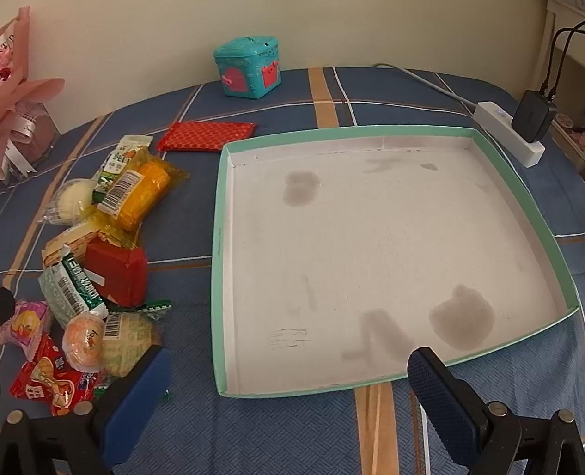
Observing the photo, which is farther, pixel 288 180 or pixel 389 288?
pixel 288 180

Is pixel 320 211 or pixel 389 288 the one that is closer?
pixel 389 288

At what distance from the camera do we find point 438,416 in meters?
0.071

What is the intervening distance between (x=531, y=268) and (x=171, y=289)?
0.324 metres

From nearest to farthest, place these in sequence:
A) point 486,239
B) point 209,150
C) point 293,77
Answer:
1. point 486,239
2. point 209,150
3. point 293,77

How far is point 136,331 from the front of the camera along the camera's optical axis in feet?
0.574

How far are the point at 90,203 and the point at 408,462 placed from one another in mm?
375

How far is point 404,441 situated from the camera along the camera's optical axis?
0.137 metres

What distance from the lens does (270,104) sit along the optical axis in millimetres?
365

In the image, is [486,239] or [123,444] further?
[486,239]

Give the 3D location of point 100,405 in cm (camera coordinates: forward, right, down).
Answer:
(5.8, -5.6, 4.8)

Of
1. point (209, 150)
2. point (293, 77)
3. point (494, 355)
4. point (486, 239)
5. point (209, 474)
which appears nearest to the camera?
point (209, 474)

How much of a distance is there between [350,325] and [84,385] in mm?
208

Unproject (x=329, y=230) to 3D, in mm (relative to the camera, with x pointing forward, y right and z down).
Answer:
(233, 31, -6)

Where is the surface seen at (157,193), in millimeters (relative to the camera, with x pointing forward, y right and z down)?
(254, -131, -45)

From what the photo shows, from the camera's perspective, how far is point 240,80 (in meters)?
0.367

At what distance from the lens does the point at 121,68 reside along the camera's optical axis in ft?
1.310

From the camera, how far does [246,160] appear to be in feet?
0.944

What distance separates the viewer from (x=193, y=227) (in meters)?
0.252

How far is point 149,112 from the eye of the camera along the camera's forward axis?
1.357ft

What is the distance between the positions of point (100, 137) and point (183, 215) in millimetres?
315

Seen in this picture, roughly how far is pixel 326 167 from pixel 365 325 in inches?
6.31

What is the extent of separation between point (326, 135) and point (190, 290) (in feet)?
0.644
